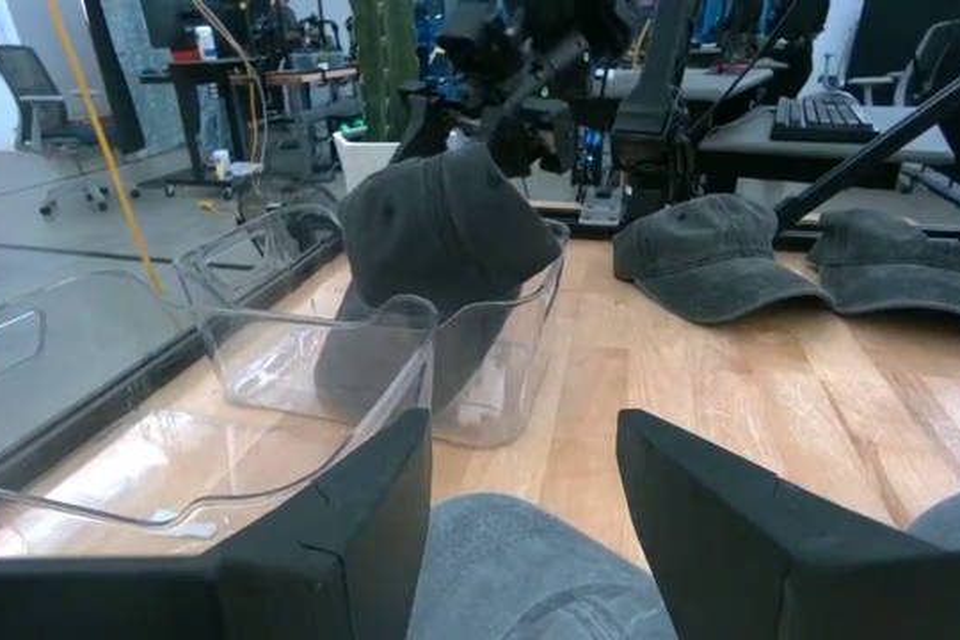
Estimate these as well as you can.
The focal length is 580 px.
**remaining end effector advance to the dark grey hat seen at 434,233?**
Roughly 236 millimeters.

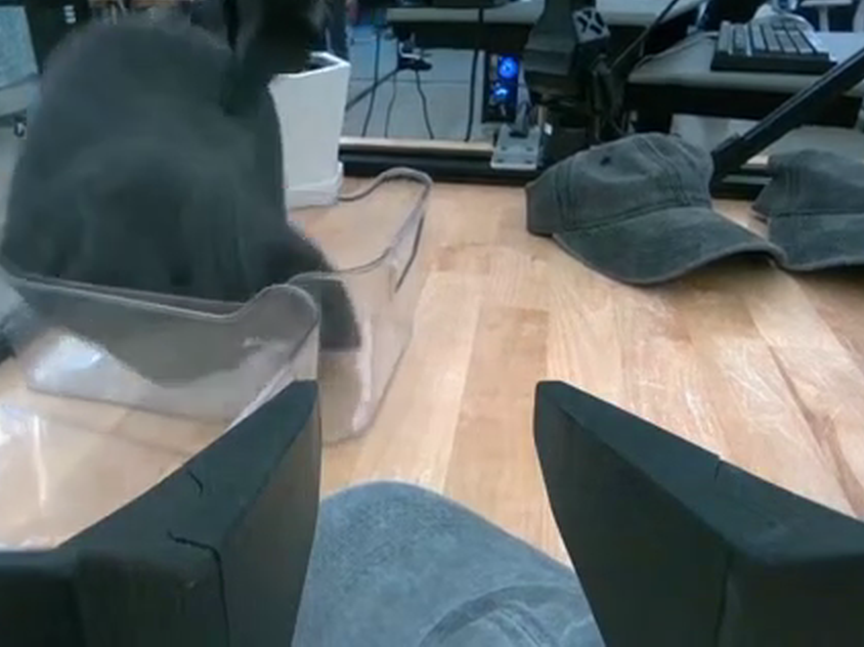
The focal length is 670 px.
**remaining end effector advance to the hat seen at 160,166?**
Roughly 248 millimeters.

